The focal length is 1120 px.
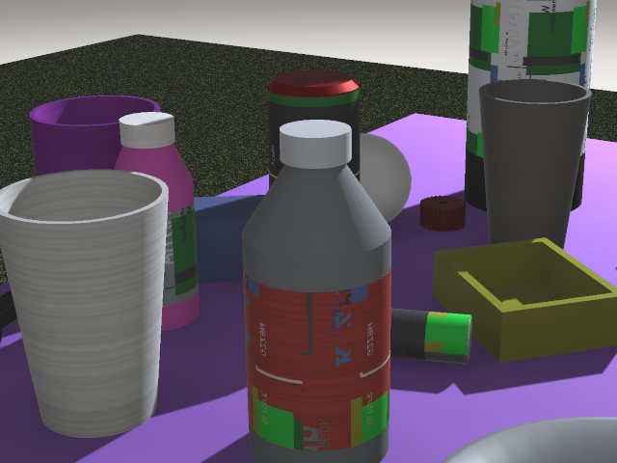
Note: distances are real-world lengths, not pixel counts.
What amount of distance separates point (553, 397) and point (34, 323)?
0.254 meters

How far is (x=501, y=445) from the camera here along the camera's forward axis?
1.582 feet

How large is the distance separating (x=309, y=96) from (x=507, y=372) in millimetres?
182

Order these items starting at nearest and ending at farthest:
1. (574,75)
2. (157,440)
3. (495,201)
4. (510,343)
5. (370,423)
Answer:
(370,423)
(157,440)
(510,343)
(495,201)
(574,75)

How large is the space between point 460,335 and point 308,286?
147 mm

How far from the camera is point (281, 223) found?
0.460 meters

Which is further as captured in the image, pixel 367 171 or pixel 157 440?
pixel 367 171

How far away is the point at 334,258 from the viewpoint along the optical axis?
45.3cm

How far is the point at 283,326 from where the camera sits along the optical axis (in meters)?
0.466

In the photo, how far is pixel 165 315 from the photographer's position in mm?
633

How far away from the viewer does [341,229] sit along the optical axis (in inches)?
17.99

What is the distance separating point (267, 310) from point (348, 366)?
42mm

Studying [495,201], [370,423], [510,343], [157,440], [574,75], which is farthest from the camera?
[574,75]

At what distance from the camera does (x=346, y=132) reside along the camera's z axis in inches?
18.12

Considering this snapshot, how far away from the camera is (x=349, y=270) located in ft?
1.501

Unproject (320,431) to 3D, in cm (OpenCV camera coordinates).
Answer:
(0.5, 8.6, 48.0)

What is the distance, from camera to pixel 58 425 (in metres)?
0.527

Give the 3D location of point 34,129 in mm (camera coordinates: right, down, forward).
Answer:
(-162, -60, 660)

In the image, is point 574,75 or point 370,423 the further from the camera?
point 574,75

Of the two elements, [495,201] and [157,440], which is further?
[495,201]

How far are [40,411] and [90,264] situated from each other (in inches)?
3.77

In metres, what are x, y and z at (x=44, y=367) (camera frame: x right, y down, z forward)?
(-0.121, 0.063, 0.515)

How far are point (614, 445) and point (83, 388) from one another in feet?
0.783
